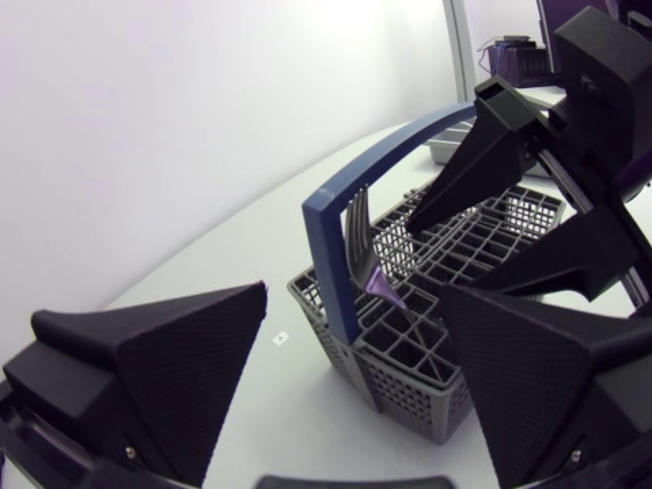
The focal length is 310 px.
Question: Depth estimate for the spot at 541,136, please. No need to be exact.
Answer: ~12 centimetres

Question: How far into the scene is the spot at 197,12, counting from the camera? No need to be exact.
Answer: ~48 centimetres

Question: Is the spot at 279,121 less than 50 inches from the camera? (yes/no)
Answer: Yes

